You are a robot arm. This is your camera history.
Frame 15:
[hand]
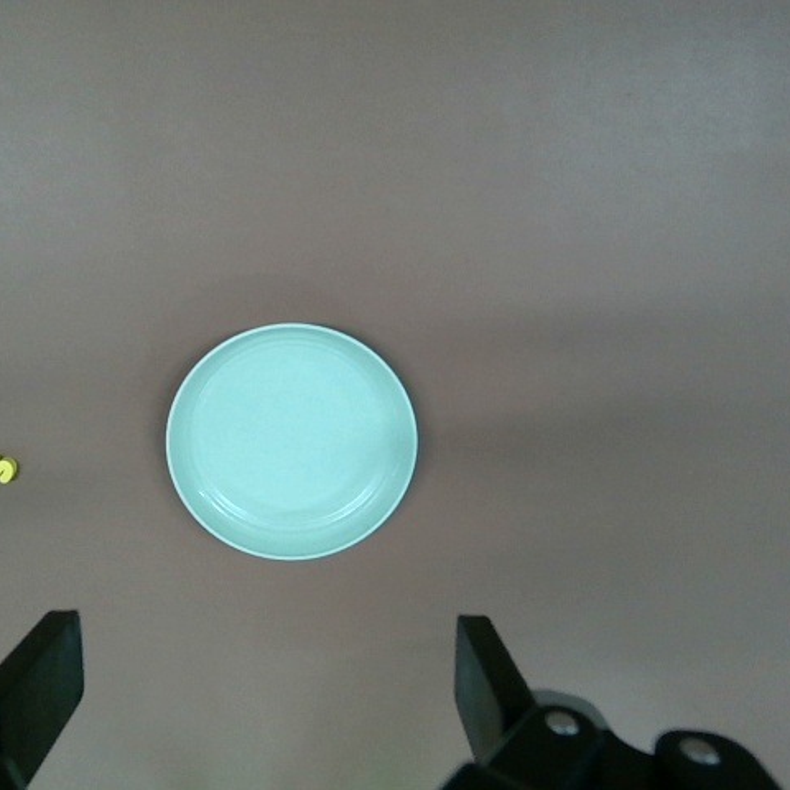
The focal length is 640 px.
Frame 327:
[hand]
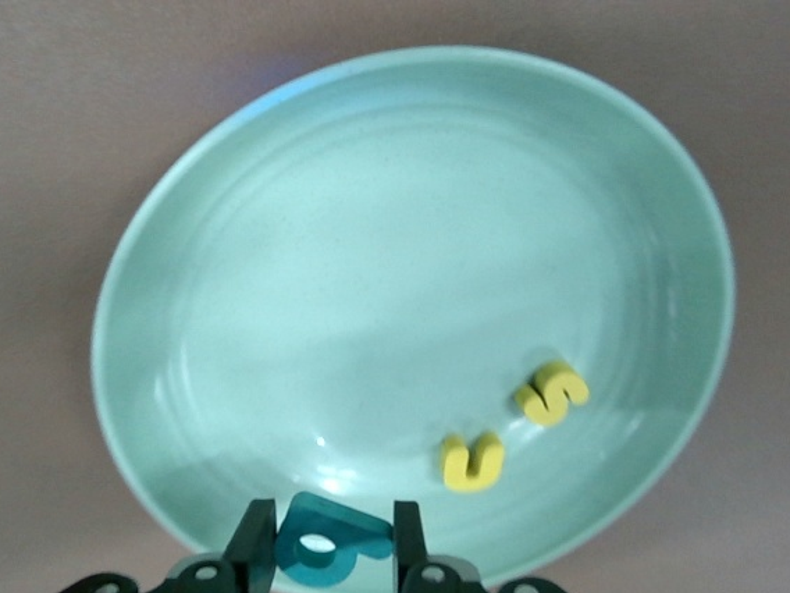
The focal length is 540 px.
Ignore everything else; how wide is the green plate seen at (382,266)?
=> My estimate is 190 millimetres.
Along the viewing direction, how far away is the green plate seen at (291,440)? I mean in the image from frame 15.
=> 528 millimetres or so.
